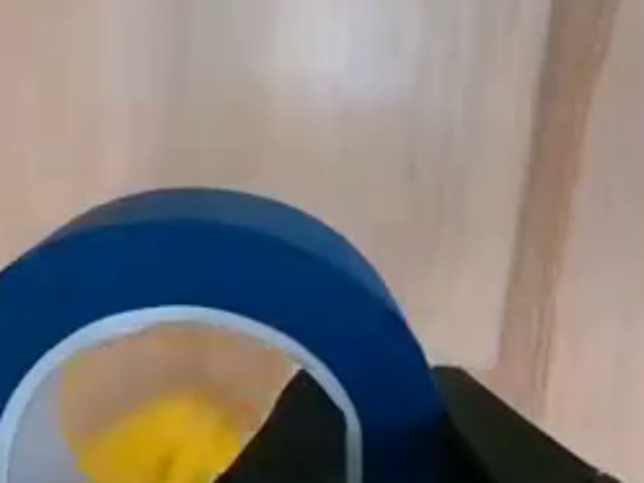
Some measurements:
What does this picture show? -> A roll of blue tape is seen up close over a light wooden surface, with something yellow visible through its hole and a dark object beside it.
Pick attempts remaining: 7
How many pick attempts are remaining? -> 7 pick attempts
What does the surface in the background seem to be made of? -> Light-coloured wood
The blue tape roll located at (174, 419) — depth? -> Depth: 18.3 centimeters.
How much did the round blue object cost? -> I can't tell its price from the photo.
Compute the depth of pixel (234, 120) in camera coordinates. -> 17.1 centimeters.
